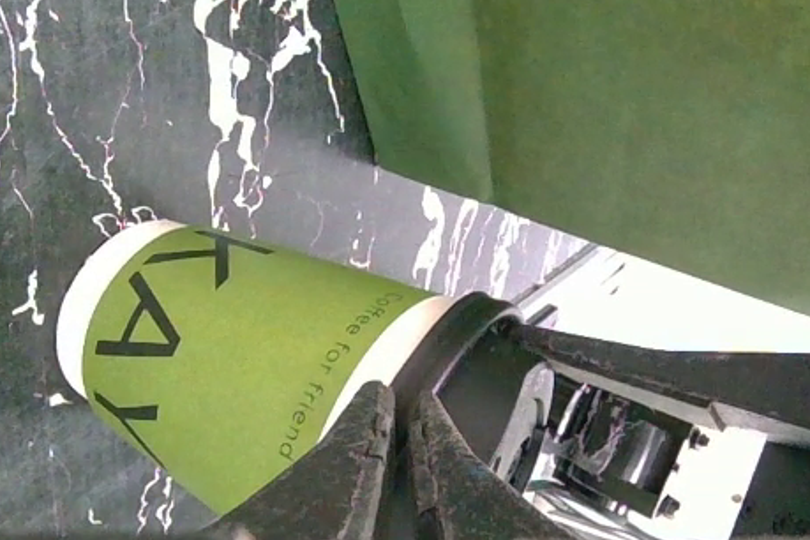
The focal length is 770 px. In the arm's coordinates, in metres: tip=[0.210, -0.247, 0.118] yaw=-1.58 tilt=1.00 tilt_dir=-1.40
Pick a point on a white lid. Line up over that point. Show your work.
White lid: at (117, 251)
Going straight down, the gripper lands at: (42, 220)
Error right in the image ≈ 0.013 m
Error up in the image ≈ -0.015 m
Image right, in the arm's axes = (cos(yaw), sin(yaw)) = (cos(-1.58), sin(-1.58)) = (-0.009, -1.000)
Image up, in the arm's axes = (-sin(yaw), cos(yaw)) = (1.000, -0.009)
Move = error right × image right + error up × image up = 0.013 × (-0.009, -1.000) + (-0.015) × (1.000, -0.009) = (-0.015, -0.013) m
Goal = tip + move = (0.210, -0.247) + (-0.015, -0.013) = (0.195, -0.260) m
Length of the move = √((-0.015)² + (-0.013)²) = 0.01985 m
Lined up before moving (within 0.02 m)? 0.01985 < 0.02, so yes
